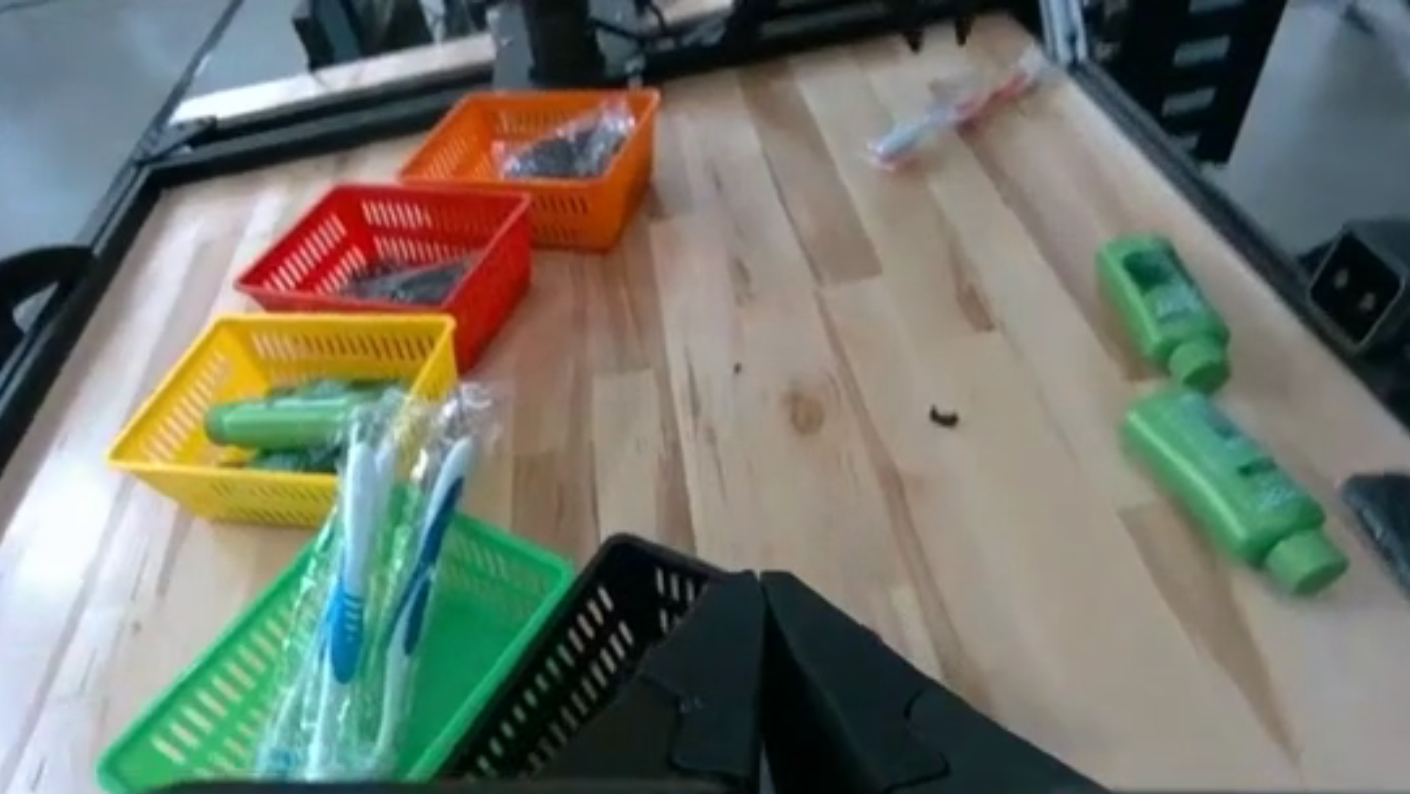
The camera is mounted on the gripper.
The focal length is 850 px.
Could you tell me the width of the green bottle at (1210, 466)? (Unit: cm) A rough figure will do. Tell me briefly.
The green bottle at (1210, 466) is roughly 4 cm across.
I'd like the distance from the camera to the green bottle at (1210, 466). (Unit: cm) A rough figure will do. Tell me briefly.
The z-distance from the camera to the green bottle at (1210, 466) is 35 cm.
